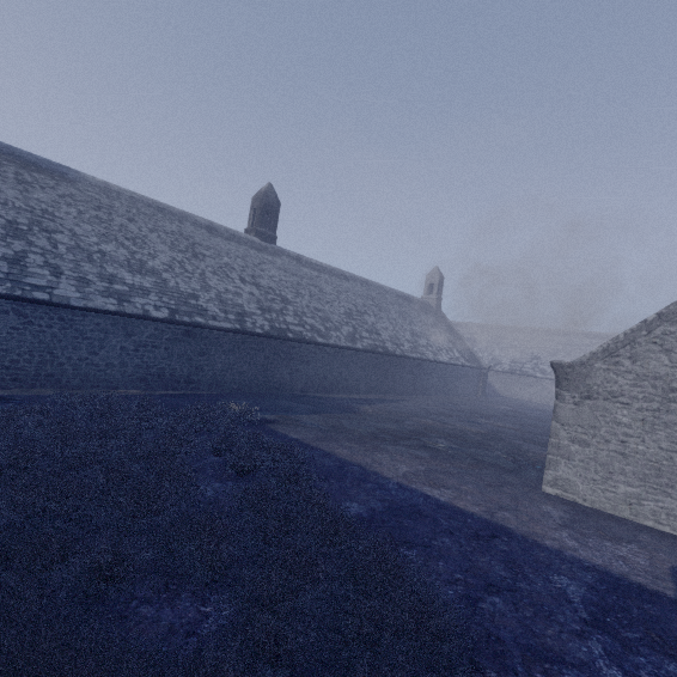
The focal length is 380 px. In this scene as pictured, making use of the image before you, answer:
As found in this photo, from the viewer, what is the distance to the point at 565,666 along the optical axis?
394 cm

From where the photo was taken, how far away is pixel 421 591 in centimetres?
421

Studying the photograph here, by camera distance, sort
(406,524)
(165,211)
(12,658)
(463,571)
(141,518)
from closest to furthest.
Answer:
1. (12,658)
2. (141,518)
3. (463,571)
4. (406,524)
5. (165,211)

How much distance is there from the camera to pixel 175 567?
4.21m

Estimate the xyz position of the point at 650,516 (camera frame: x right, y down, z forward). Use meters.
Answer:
(6.75, 3.85, 8.53)

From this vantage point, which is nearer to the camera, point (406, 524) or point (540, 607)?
point (540, 607)

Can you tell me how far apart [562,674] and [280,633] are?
286 cm

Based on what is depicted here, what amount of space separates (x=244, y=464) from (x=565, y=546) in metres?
5.99

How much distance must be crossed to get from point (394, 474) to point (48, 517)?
6.82m

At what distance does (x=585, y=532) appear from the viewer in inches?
298

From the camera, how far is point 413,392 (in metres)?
29.2

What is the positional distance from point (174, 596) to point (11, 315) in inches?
467

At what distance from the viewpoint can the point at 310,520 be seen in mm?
5302

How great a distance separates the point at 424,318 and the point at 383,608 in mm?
33866

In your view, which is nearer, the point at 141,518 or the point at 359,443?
the point at 141,518

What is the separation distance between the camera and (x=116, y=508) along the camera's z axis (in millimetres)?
4959

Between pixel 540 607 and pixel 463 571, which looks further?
pixel 463 571

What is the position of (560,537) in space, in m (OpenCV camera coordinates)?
(4.04, 3.63, 7.13)

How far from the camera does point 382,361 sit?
85.1 ft

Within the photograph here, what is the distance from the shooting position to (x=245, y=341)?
58.5 feet

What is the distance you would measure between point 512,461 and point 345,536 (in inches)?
373

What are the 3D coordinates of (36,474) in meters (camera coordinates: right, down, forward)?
(-4.51, 2.02, 5.61)

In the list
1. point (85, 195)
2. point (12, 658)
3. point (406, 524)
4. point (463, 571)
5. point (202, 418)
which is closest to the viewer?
point (12, 658)
